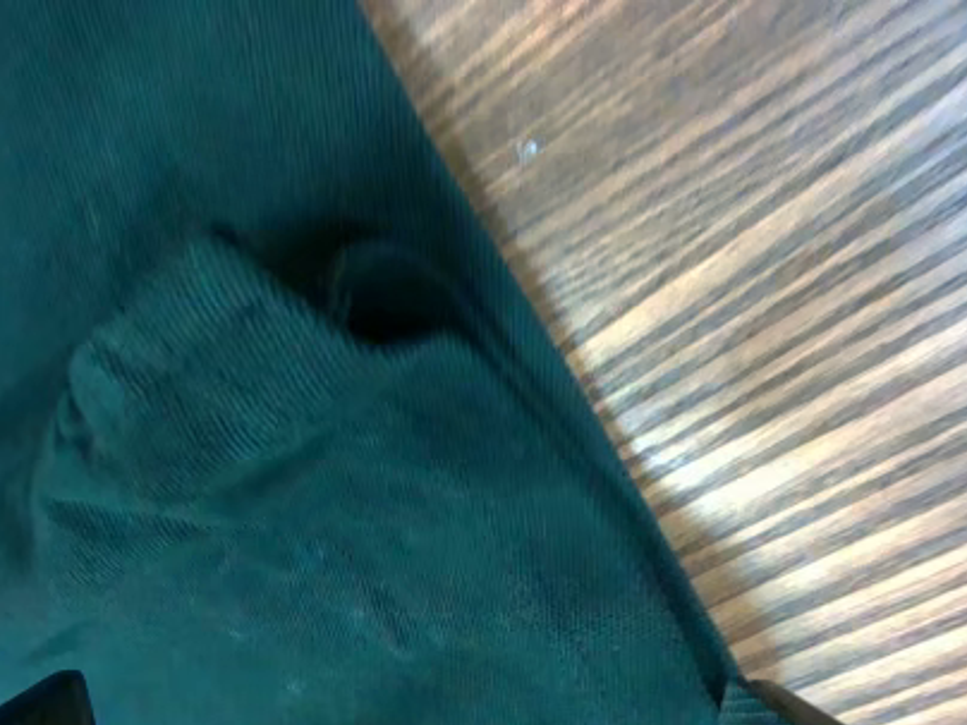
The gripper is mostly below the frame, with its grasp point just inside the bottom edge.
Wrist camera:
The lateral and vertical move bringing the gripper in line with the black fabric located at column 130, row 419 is 0.047 m left and 0.021 m up.
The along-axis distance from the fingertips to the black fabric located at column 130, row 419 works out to 0.041 m.
